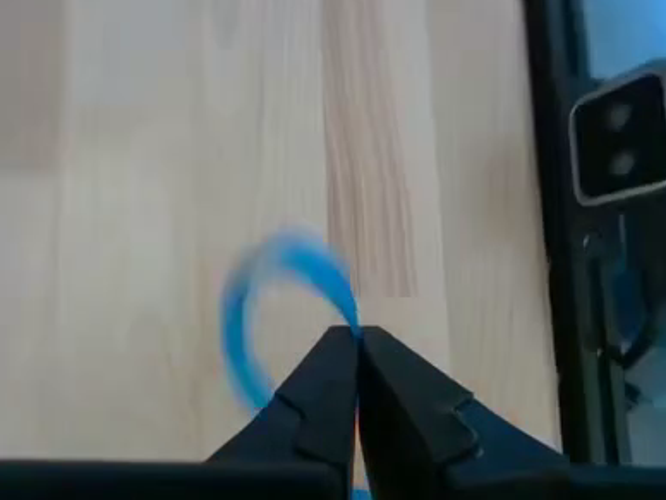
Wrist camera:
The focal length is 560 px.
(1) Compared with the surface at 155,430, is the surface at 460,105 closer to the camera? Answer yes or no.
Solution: No
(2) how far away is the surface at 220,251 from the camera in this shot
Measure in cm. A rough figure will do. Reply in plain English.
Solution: Estimated at 19 centimetres.
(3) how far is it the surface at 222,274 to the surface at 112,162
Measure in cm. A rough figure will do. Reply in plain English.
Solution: Approximately 5 centimetres.
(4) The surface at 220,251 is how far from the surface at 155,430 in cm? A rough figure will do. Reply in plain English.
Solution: Just about 6 centimetres.
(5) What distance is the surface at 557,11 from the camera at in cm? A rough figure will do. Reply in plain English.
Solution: About 25 centimetres.
